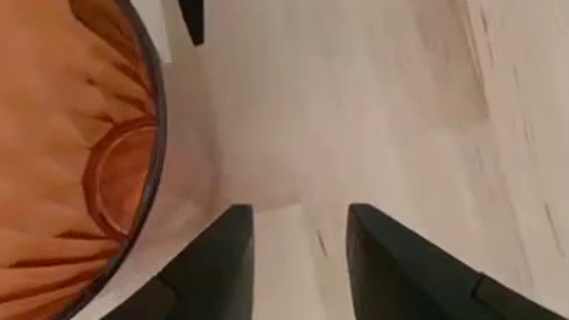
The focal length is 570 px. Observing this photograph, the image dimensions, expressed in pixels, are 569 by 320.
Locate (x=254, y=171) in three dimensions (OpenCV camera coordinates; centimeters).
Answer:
(-1.4, 0.5, 25.9)

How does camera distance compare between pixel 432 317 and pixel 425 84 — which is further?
pixel 425 84

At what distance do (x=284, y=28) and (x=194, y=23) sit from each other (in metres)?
0.083

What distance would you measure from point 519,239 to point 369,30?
115mm

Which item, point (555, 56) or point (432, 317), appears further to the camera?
point (555, 56)

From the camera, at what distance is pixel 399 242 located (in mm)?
90

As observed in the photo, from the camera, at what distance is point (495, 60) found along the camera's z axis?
261 mm

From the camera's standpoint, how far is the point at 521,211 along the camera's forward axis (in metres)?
0.255

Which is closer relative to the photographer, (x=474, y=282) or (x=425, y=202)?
(x=474, y=282)

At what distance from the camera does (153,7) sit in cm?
26.9

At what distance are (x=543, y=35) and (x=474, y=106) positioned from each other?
1.85 inches

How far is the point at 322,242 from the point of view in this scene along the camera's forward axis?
0.255 meters

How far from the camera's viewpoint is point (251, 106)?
26.2 centimetres

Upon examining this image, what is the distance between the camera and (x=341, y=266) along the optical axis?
25.4 cm

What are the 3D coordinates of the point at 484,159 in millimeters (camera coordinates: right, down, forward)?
(89, -1, 257)

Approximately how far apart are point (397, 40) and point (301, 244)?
104 millimetres

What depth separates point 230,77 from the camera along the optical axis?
0.264 metres

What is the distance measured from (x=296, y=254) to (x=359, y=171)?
0.047 metres

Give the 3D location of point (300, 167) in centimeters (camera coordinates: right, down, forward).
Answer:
(0.7, 0.3, 25.9)

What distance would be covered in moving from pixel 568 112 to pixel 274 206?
0.139 meters

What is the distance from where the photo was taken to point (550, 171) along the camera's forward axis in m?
0.256
